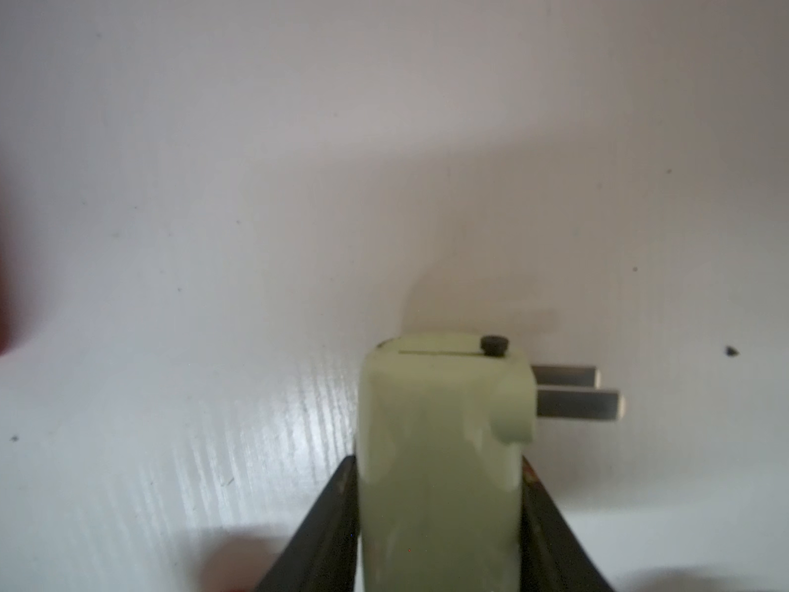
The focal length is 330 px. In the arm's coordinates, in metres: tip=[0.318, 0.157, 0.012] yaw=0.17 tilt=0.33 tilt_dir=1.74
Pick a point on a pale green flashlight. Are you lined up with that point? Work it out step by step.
Pale green flashlight: pixel (440, 461)
Spot straight below the gripper: (437, 479)
Offset right in the image ~ 0.000 m
Offset up in the image ~ 0.019 m
Image right, in the arm's axes = (cos(yaw), sin(yaw)) = (cos(0.17), sin(0.17)) = (0.986, 0.169)
Image up, in the arm's axes = (-sin(yaw), cos(yaw)) = (-0.169, 0.986)
Move = offset right * image right + offset up * image up = 0.000 * (0.986, 0.169) + 0.019 * (-0.169, 0.986) = (-0.003, 0.019) m
New position = tip + move = (0.318, 0.157) + (-0.003, 0.019) = (0.315, 0.176) m
Distance to move = sqrt((-0.003)**2 + 0.019**2) = 0.019 m
Lined up (within 0.02 m)? 0.019 < 0.02, so yes
